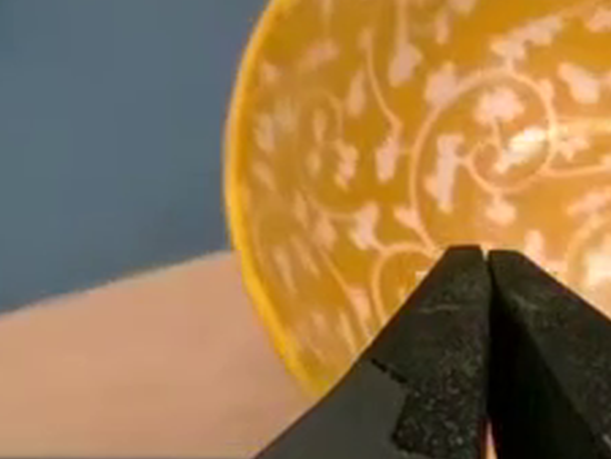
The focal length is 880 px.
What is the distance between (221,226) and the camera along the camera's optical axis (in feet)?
0.942

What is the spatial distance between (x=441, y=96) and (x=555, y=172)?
0.083ft

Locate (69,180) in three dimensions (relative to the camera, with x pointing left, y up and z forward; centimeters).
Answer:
(7.7, 1.7, 30.1)

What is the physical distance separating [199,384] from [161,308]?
2.2 cm

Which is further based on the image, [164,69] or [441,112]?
[164,69]

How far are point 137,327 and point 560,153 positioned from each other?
116mm

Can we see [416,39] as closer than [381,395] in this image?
No

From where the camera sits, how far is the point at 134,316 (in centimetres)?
22.8

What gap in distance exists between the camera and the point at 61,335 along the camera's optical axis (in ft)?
0.745

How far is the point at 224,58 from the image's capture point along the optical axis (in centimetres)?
31.7

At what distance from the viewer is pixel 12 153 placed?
309 mm

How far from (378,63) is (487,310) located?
74 millimetres

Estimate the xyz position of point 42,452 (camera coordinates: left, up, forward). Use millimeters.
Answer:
(59, -50, 215)

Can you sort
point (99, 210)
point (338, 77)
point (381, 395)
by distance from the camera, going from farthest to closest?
point (99, 210)
point (338, 77)
point (381, 395)

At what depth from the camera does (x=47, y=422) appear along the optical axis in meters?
0.218

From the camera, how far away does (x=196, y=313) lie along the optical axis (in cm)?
22.7

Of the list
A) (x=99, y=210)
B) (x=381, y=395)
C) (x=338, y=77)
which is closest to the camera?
(x=381, y=395)

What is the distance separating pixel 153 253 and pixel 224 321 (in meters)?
0.068

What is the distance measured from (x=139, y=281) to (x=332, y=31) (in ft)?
0.363

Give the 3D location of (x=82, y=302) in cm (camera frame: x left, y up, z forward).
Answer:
(5.4, -1.7, 23.1)

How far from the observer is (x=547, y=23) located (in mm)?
156

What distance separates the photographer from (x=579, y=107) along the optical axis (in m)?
0.160
